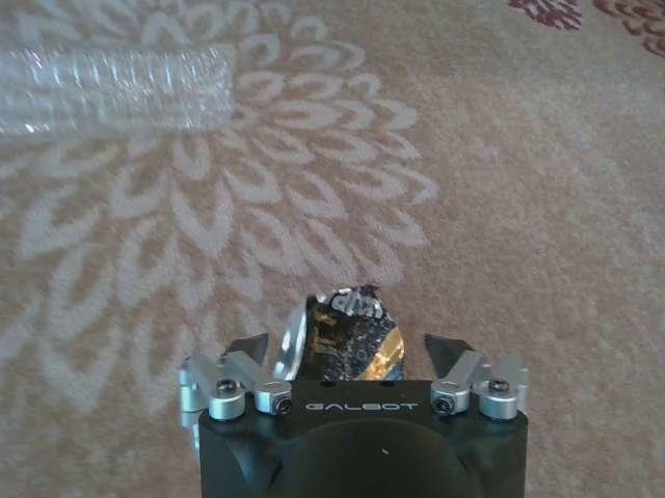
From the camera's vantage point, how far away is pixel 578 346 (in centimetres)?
33.7

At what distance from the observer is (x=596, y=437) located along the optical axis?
298 mm

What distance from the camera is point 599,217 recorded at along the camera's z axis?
433mm

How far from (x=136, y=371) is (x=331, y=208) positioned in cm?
18.7

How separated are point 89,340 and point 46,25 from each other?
0.289 m

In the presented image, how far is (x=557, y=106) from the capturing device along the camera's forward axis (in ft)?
1.722

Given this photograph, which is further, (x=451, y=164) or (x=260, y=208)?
(x=451, y=164)

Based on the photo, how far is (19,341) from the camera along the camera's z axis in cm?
22.5

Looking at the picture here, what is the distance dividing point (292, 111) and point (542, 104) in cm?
34.2

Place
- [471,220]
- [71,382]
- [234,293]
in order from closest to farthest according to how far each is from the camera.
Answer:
[71,382] < [234,293] < [471,220]

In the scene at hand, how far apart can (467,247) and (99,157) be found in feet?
0.998

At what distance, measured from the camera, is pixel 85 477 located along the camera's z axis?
205 millimetres

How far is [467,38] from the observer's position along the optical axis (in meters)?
0.546

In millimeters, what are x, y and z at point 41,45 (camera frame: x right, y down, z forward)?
(-240, -173, 333)

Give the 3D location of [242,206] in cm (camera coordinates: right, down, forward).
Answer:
(-6.7, -3.5, 31.3)

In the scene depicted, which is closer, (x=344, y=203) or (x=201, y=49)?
(x=344, y=203)

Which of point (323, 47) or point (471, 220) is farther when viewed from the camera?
point (323, 47)

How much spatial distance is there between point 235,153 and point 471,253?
21.9cm

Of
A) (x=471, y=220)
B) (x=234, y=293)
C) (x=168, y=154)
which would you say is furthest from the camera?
(x=471, y=220)

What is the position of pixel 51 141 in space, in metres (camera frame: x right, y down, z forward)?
(-0.202, -0.081, 0.291)

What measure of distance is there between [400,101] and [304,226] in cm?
20.7

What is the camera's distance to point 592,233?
1.363 feet

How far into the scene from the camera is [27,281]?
24.1 cm
